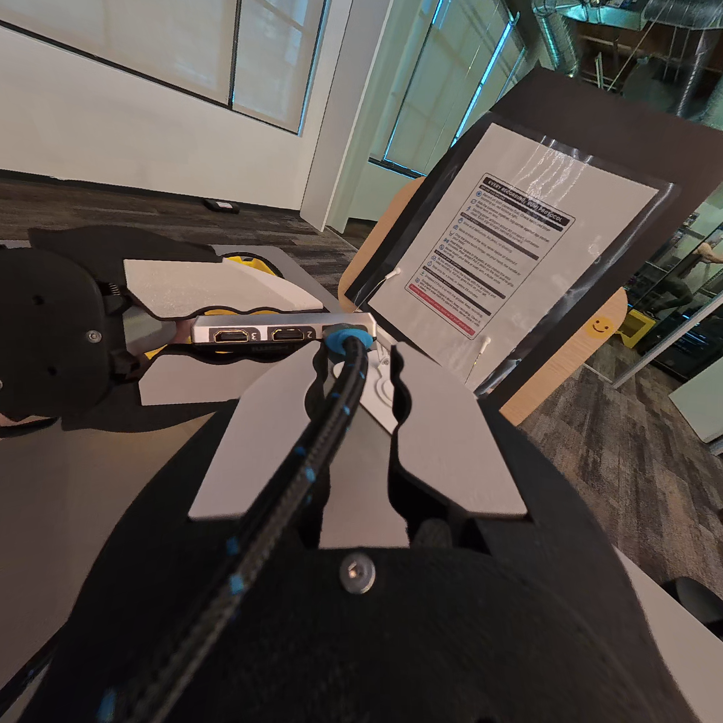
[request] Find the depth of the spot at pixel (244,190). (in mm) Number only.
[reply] 2949
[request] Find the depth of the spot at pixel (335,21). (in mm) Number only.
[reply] 2569
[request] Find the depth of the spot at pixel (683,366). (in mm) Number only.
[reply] 4442
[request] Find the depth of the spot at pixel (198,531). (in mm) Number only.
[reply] 60
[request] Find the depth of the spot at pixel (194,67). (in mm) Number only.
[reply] 2201
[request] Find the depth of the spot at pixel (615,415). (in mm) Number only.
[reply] 2695
